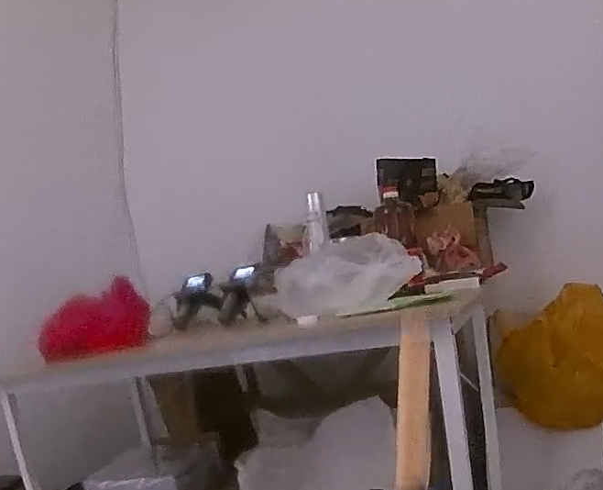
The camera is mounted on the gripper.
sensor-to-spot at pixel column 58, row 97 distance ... 7.7 ft
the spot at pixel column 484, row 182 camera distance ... 6.1 ft
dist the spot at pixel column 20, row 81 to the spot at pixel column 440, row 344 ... 7.0 ft
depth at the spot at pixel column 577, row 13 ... 6.2 ft
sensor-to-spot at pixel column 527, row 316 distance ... 6.1 ft
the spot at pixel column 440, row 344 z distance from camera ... 2.7 ft
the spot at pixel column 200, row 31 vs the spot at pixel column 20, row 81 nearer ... The spot at pixel column 20, row 81
